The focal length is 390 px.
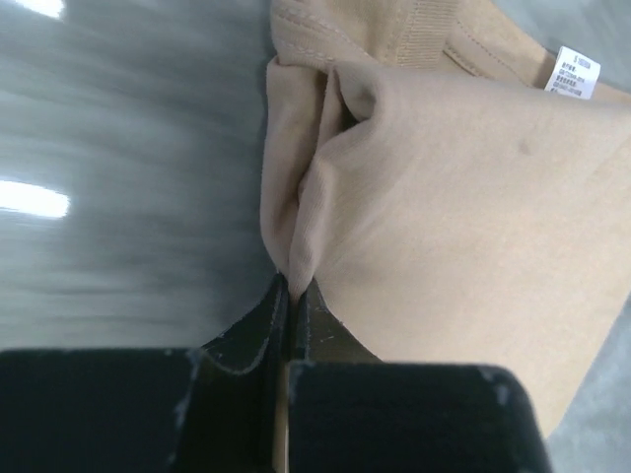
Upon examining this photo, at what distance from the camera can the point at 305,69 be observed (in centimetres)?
11.8

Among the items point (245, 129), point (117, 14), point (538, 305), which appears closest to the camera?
point (117, 14)

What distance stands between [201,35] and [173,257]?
7.2 centimetres

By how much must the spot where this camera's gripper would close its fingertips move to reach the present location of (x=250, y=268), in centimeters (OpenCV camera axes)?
(-1.9, -0.6, 0.0)

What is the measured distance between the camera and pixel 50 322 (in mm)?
129

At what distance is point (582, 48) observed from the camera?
16.6cm

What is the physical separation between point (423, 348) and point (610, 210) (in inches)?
4.58

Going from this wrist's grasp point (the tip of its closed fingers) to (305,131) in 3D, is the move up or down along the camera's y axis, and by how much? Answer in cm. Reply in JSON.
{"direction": "up", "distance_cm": 5.3}

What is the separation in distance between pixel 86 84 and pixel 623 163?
0.216 metres

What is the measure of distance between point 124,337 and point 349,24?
135 millimetres

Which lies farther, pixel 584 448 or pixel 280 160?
pixel 584 448

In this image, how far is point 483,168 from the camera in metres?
0.148

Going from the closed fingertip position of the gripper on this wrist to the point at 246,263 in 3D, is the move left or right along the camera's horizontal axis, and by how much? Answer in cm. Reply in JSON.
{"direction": "left", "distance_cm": 2.0}

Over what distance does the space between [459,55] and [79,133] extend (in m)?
0.132

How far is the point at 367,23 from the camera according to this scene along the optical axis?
0.125m

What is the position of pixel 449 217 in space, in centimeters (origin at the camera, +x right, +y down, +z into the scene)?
(5.5, -0.9, 15.6)

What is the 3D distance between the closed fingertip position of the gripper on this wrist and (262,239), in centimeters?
2.3

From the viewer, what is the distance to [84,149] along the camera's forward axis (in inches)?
4.36

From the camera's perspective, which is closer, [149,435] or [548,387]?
[149,435]

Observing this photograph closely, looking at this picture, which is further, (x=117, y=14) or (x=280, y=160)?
(x=280, y=160)

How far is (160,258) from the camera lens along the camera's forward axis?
0.134 m

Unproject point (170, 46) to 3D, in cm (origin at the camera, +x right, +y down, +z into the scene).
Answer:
(-4.1, -5.4, 10.8)

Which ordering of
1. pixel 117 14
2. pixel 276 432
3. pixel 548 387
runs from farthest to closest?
pixel 548 387 → pixel 117 14 → pixel 276 432

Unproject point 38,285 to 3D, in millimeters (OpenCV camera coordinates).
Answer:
(-88, 15, 122)

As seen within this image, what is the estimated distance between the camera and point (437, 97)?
12.7 cm

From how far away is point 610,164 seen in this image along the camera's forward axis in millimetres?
171

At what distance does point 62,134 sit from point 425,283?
0.474 feet
